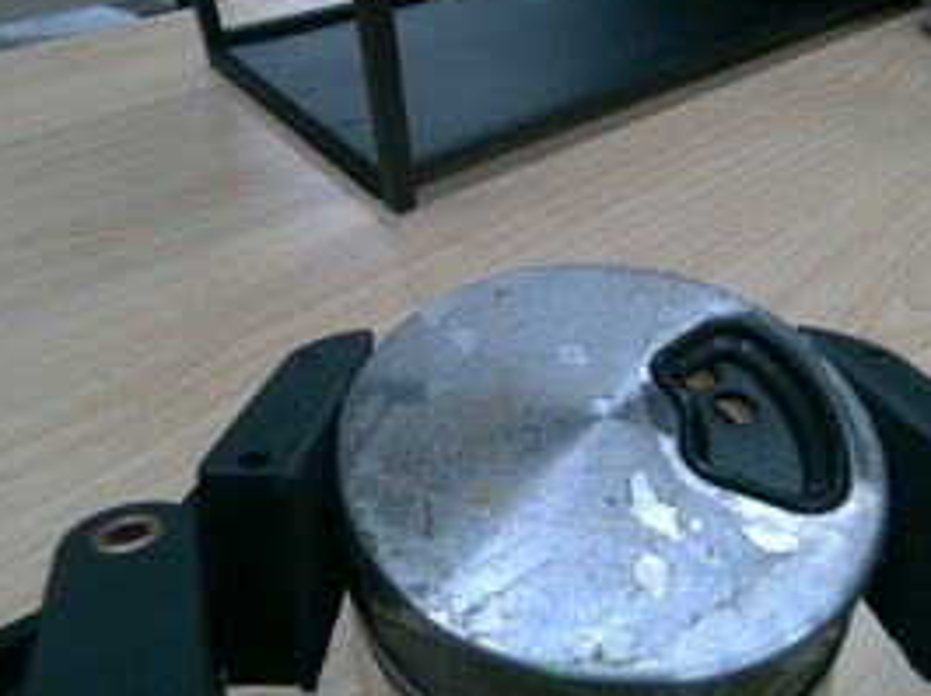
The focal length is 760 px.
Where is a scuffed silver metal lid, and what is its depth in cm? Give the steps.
Pixel: (603, 459)
Edge pixels: (341, 483), (883, 475)
Apparent size = sqrt((883 - 341)^2 + (483 - 475)^2) = 542 px
Physical size ≈ 5.3 cm
Depth = focal length * physical size / apparent size = 760 * 5.3 / 542 = 7.4 cm
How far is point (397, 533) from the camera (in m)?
0.07
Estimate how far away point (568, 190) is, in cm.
32.6
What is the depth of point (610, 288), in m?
0.10
